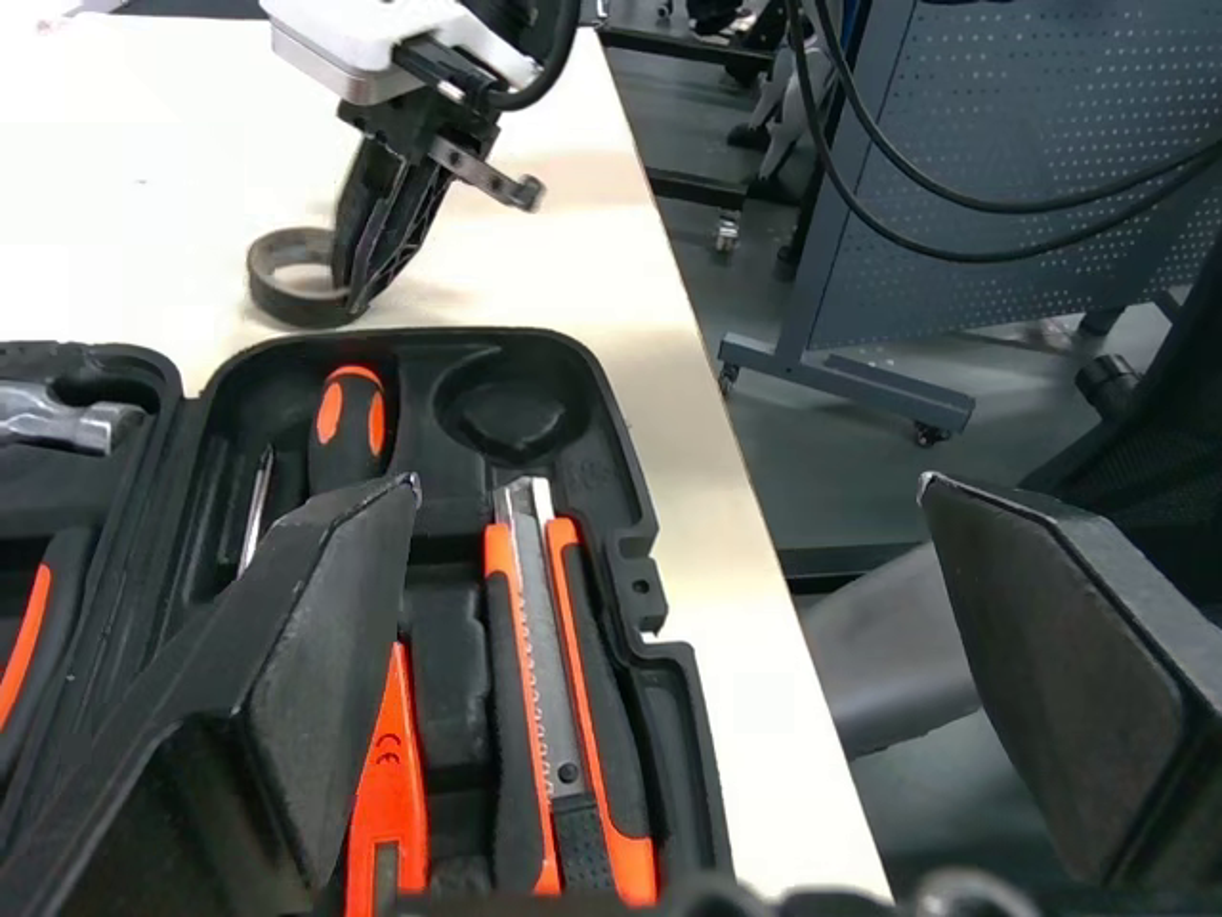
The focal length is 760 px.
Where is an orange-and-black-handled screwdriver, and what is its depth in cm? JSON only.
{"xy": [350, 444], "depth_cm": 25.2}
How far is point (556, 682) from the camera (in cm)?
20.3
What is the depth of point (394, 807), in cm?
17.9
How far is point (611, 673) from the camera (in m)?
0.207
